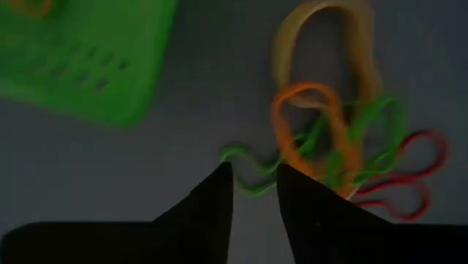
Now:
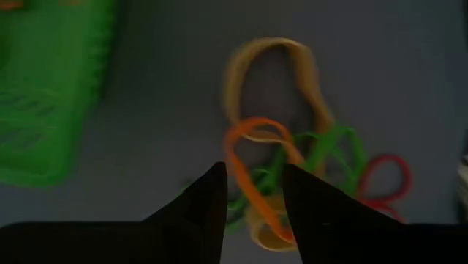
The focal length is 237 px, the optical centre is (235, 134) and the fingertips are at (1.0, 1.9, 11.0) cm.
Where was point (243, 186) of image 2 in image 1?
[284, 150]
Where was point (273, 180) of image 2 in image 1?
[311, 146]
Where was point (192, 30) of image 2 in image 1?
out of view
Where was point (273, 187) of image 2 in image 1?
[310, 154]
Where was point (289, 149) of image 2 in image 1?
[332, 116]
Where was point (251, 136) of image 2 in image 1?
[296, 101]
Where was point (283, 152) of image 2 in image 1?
[324, 119]
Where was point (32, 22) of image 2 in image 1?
out of view
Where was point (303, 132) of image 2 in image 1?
[347, 100]
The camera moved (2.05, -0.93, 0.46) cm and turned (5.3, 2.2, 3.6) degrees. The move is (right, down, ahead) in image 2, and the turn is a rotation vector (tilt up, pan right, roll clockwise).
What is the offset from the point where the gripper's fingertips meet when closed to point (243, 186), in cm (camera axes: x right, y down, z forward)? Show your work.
Match in image 1: (284, 150)
Lens distortion: small
Corrected for the turn = (284, 150) rotated by (-5.3, -2.2, -3.6) degrees = (277, 169)
Shift in x = 277 − 243 = 34 px
Pixels from centre = 277 − 235 = 42 px
Depth = (focal length × move right − pixels from centre × move ahead) / shift = (237 × 2.05 − 42 × 0.46) / 34 = (485.85 − 19.32) / 34 = 466.53 / 34 = 13.7 cm
Right of the camera = (x − centre x) × depth / focal length = (243 − 235) × 13.7 / 237 = 0.5 cm
Down from the camera = (y − centre y) × depth / focal length = (186 − 134) × 13.7 / 237 = 3.0 cm
From the fingertips = (right, down, depth) − fingertips = (0.5, 3.0, 13.7) − (1.0, 1.9, 11.0) = (-0.5, 1.1, 2.7) cm
Is that point where the fingertips would close? no
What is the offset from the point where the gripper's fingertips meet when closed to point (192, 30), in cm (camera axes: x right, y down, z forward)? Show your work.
Match in image 1: out of view, so can't triangulate
Depth by eye ≈ 12.0 cm
Right of the camera = (x − centre x) × depth / focal length = (192 − 235) × 12.0 / 237 = -2.2 cm
Down from the camera = (y − centre y) × depth / focal length = (30 − 134) × 12.0 / 237 = -5.3 cm
From the fingertips = (right, down, depth) − fingertips = (-2.2, -5.3, 12.0) − (1.0, 1.9, 11.0) = (-3.2, -7.2, 1.0) cm
Is that point where the fingertips would close? no
